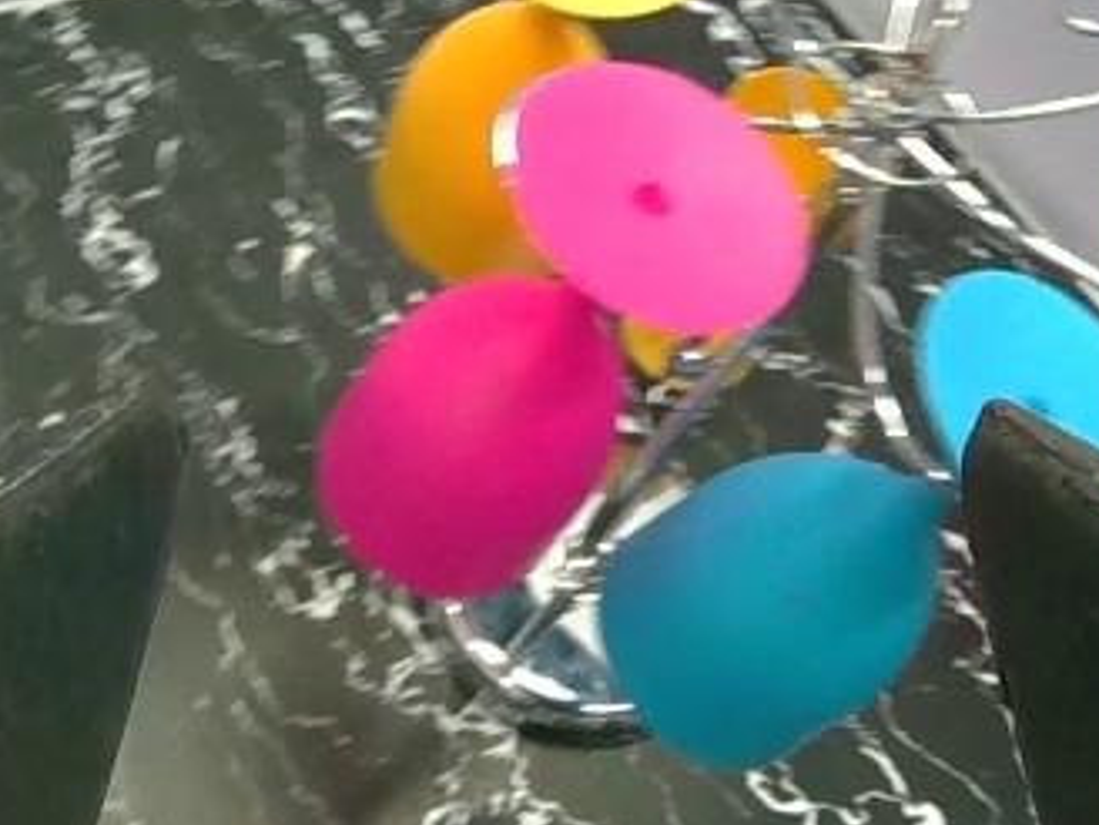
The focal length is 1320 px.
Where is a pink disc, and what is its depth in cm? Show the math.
Position in the image: (648, 189)
Opposite edges: (530, 87), (782, 308)
Size in the image = sqrt((782 - 530)**2 + (308 - 87)**2) = 335 px
Physical size ~ 7.7 cm
Distance = focal length * physical size / size in the image = 1320 * 7.7 / 335 = 30.3 cm
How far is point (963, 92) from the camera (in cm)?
93.5
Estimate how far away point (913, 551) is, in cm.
34.2
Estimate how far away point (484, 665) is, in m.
0.56
